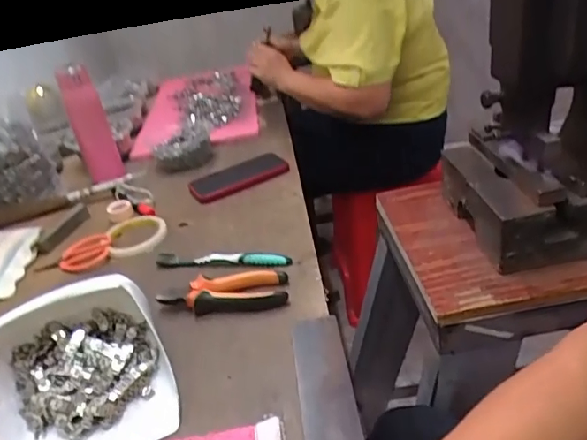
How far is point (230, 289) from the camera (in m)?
0.582
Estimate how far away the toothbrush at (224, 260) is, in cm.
66.2
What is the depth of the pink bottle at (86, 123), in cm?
91.9
